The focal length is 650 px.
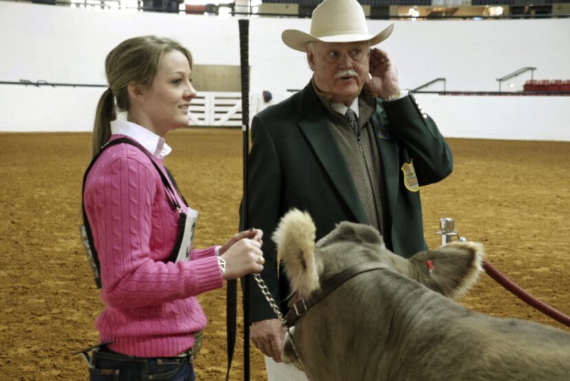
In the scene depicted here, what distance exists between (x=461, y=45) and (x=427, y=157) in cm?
2275

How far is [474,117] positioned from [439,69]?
434 centimetres

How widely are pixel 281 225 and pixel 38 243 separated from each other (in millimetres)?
5541

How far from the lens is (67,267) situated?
18.9 feet

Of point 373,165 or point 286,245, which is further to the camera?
point 373,165

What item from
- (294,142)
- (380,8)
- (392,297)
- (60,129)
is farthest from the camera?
(380,8)

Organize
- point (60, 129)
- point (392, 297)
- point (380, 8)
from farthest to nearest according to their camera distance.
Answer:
point (380, 8)
point (60, 129)
point (392, 297)

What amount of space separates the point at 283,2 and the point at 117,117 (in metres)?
26.8

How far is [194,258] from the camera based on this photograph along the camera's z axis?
2068 millimetres

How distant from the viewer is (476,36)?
23641mm

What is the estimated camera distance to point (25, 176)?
10570 mm

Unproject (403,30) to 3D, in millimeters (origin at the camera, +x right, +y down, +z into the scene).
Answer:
(4464, -6016, 24562)

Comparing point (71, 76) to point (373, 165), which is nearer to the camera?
point (373, 165)

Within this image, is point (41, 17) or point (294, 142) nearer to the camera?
point (294, 142)

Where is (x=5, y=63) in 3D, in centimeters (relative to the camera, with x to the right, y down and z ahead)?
(-942, -427, 2195)

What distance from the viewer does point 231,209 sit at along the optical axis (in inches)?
328

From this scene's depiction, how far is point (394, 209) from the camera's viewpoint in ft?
8.05

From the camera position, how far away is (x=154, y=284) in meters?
1.65

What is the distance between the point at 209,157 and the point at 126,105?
11.9 meters

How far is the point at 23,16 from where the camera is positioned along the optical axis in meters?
22.0

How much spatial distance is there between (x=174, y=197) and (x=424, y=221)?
20.7 ft

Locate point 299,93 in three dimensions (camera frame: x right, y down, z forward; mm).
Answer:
(59, -387, 2615)

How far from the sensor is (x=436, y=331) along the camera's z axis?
1.47 meters
